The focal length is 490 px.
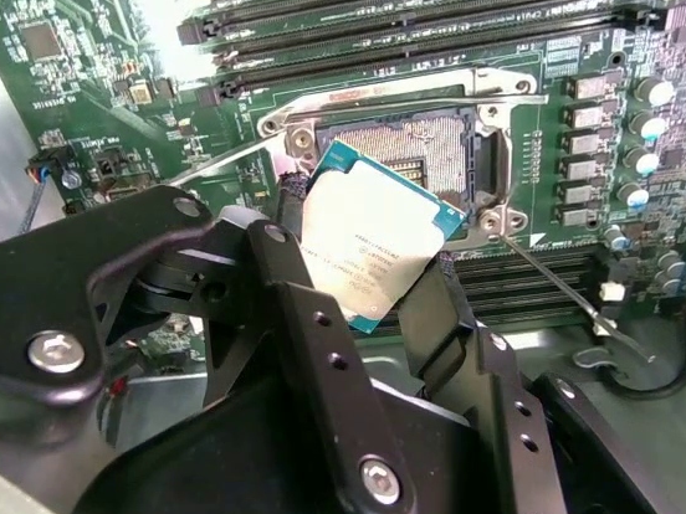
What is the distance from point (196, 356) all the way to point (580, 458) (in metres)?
0.202

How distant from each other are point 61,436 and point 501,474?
0.063 m

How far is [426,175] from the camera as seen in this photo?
0.648 ft

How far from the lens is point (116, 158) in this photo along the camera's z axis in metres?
0.195

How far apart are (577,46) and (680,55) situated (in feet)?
0.118

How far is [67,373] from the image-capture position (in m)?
0.059

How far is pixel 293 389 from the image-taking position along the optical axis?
0.074 meters

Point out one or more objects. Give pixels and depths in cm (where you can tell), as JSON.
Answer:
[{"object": "thin wire lever", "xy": [557, 282]}, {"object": "cpu", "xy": [364, 242], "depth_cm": 14.8}]

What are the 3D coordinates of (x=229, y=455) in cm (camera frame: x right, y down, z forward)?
(-1.5, 2.6, 6.2)

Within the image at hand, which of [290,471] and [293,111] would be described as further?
[293,111]

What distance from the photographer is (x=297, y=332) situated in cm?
8.1

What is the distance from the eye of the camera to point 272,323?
8.7 cm

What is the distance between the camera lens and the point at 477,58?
0.174m

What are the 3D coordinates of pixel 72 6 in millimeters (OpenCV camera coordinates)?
(-93, -86, 166)

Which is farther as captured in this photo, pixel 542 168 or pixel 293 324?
pixel 542 168

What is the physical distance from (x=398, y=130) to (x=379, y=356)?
0.114m

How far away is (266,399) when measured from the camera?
0.241ft

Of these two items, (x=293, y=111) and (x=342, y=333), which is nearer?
(x=342, y=333)
